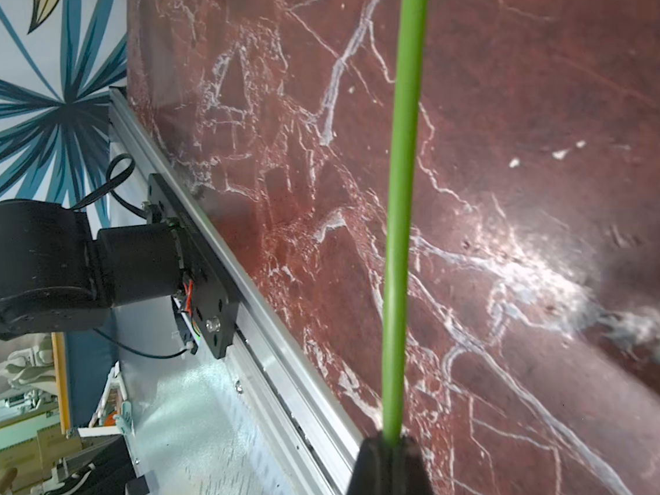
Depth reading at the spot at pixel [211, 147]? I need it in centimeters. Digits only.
33.0
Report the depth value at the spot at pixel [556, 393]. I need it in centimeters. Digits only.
12.6
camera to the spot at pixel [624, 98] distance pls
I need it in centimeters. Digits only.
9.8
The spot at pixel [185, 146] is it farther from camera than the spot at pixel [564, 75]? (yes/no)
Yes
